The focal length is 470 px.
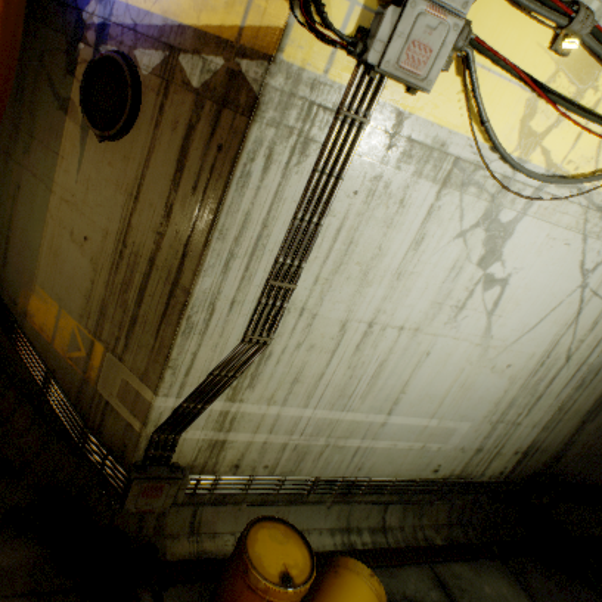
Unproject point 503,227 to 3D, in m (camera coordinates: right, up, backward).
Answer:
(2.10, 0.79, -5.26)

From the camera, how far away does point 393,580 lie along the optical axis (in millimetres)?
6732

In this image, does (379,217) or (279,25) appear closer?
(279,25)

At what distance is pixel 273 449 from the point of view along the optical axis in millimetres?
5782

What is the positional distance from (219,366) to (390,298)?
1.95 metres

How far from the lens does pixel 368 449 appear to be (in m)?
6.47

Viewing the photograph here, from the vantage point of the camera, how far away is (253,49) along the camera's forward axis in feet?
11.5

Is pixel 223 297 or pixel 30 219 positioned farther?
pixel 30 219

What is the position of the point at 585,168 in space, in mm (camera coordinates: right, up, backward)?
(2909, 1393, -5249)

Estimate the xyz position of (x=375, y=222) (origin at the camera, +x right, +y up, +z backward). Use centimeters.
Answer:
(68, 76, -459)

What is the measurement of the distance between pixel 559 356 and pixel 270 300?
449 centimetres

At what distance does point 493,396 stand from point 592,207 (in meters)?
2.71

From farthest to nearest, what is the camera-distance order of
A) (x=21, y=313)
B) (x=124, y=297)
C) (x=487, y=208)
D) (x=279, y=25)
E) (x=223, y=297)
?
(x=21, y=313) > (x=487, y=208) > (x=124, y=297) > (x=223, y=297) > (x=279, y=25)

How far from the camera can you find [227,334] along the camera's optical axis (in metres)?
4.63

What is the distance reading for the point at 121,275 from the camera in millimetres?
4665

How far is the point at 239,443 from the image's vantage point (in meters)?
5.51

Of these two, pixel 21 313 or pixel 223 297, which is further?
pixel 21 313

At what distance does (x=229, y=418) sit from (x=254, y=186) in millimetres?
2645

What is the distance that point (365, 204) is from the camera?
4.44 metres

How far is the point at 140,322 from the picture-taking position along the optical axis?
4637mm

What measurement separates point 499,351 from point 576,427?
9.26 feet

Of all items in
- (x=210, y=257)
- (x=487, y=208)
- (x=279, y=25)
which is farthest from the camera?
(x=487, y=208)

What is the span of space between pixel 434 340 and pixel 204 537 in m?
3.68
